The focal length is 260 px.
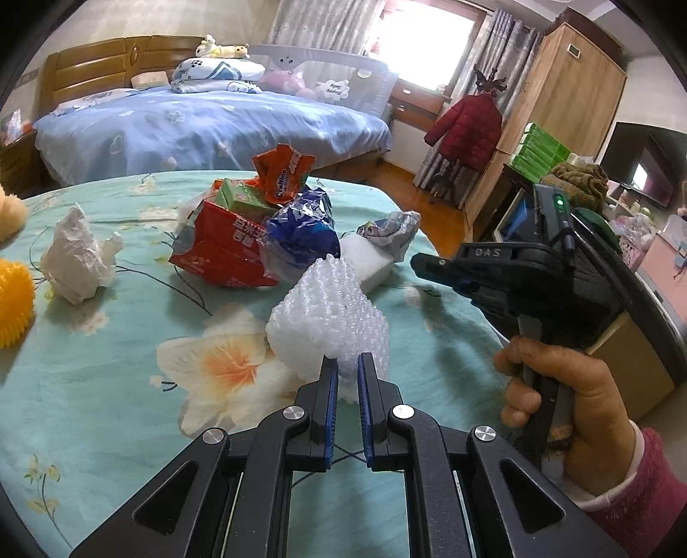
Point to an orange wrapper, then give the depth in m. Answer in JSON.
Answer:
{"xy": [283, 171], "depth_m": 0.197}

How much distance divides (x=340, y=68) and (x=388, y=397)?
2.114 m

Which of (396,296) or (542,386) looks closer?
(542,386)

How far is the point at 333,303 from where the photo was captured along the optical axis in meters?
0.133

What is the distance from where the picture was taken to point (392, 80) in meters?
1.336

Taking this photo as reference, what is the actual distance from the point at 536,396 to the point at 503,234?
1.169 meters

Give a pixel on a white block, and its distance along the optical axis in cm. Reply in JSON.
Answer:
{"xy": [365, 257], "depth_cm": 22.0}

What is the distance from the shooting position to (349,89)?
1466 mm

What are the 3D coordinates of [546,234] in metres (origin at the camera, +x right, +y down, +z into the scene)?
(0.138, -0.042, 0.142)

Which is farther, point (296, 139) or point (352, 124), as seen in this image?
point (352, 124)

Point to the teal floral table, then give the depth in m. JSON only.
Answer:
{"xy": [128, 386], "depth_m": 0.108}

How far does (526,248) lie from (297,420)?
14.5cm

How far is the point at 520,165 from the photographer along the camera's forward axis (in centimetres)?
115.1

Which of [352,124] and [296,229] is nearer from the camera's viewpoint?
[296,229]

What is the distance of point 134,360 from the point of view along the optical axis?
4.72 inches

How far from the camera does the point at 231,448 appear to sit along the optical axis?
0.204 ft

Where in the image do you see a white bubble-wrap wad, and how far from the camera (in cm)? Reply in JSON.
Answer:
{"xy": [330, 313], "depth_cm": 12.7}

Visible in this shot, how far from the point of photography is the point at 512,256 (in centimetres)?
13.3

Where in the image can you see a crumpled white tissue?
(77, 257)

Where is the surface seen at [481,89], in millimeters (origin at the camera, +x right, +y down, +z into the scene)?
(1081, -1663, 1455)

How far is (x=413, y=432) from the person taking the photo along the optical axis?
6.6cm

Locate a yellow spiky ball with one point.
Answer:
[13,300]

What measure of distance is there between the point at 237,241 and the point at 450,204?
2372 mm
